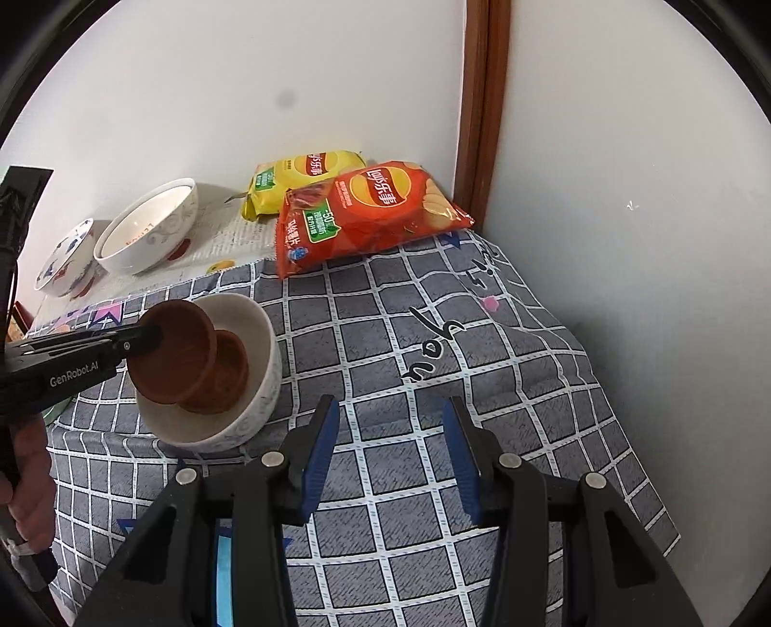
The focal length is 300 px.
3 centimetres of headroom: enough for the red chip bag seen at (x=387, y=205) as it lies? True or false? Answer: False
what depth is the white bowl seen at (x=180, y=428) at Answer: 16.5 centimetres, roughly.
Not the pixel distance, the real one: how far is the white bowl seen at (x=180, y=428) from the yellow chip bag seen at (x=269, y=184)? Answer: About 30.7 centimetres.
